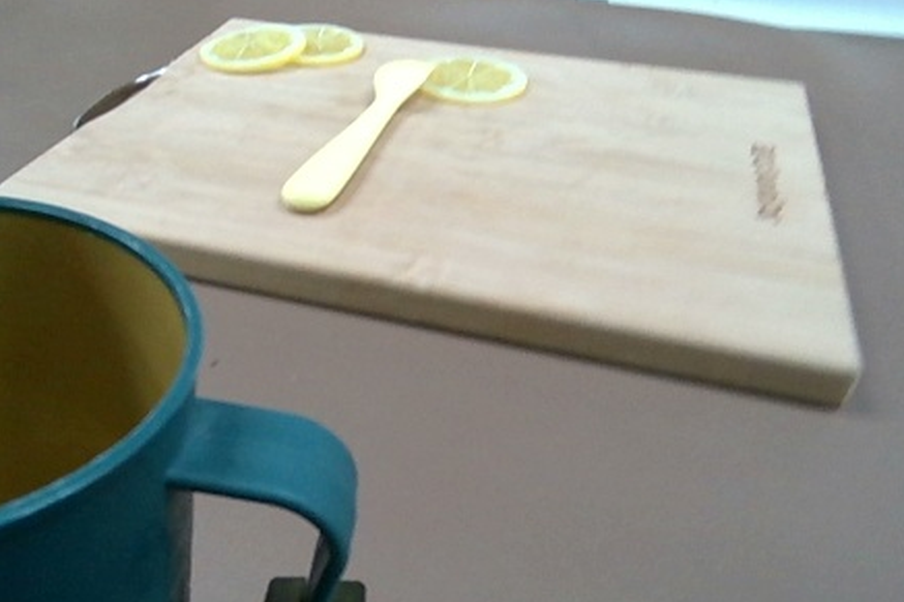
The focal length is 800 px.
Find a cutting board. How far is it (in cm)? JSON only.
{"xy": [629, 216], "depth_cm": 31.3}
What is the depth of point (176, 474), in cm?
10.7
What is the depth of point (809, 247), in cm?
29.5
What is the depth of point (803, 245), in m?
0.297
